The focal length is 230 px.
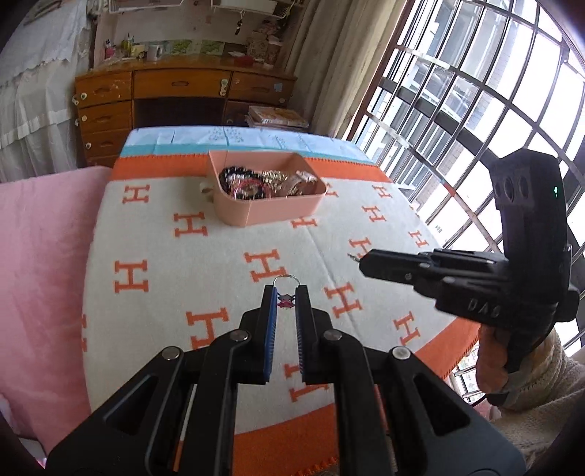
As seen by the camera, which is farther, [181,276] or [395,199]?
[395,199]

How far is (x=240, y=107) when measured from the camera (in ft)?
3.390

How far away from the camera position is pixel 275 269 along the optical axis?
0.946 ft

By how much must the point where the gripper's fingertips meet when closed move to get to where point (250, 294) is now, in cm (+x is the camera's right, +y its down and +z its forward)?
(-4.3, 4.1, 12.6)

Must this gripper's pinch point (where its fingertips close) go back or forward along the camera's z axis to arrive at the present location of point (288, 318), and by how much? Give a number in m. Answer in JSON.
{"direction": "forward", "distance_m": 0.118}

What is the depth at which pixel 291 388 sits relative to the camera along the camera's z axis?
19.4 centimetres

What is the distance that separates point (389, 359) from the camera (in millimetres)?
62

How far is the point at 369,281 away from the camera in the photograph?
0.318 metres

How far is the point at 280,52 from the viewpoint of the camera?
3.359 ft

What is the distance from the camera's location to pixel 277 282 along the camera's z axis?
0.906 feet

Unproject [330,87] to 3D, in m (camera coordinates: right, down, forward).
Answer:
(0.181, -0.591, 0.788)

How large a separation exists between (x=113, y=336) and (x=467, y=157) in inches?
37.68

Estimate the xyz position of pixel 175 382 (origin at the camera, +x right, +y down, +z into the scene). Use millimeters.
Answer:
(-33, 46, 49)

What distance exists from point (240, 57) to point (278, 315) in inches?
53.66

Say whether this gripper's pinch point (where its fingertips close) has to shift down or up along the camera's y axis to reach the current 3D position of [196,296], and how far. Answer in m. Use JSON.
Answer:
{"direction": "down", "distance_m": 0.041}

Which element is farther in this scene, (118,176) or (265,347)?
(118,176)

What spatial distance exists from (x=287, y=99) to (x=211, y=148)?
868 millimetres

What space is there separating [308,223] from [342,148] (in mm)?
374

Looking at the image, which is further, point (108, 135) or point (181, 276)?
point (108, 135)

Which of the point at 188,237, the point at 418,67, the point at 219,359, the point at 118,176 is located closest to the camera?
the point at 219,359

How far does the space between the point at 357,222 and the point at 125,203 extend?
0.400 meters

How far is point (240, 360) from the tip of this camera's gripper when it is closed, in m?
0.066

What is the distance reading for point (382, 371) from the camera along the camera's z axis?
61mm

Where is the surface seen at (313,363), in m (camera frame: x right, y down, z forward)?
(0.009, 0.043, 0.063)

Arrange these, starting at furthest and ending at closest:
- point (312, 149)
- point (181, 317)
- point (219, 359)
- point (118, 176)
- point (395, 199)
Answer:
point (312, 149), point (395, 199), point (118, 176), point (181, 317), point (219, 359)

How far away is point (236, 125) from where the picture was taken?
1.109 m

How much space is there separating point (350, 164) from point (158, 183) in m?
0.460
